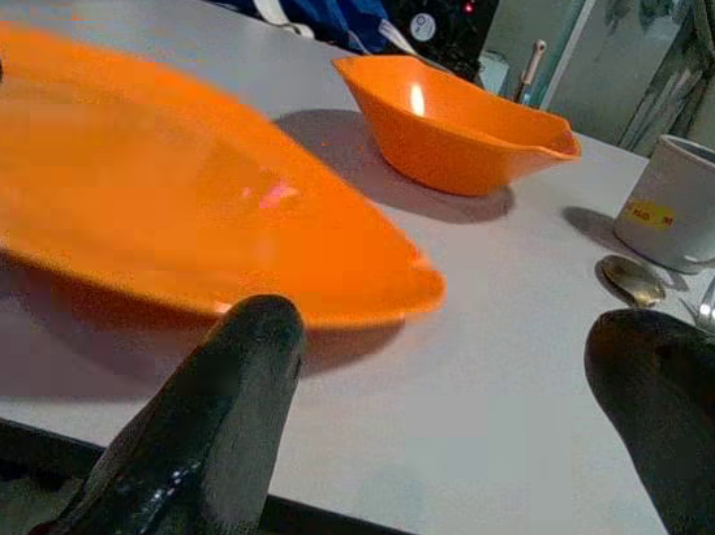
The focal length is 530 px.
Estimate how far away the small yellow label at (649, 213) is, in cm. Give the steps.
True size ≈ 3.8 cm
Endpoints: (625, 204), (673, 222)
Size in the image = √((673 - 625)² + (222 - 204)²) = 51 px
Distance from the camera = focal length × true size / size in the image = 530 × 3.8 / 51 = 39.5 cm
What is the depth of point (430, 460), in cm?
16.3
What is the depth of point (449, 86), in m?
0.441
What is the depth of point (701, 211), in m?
0.356
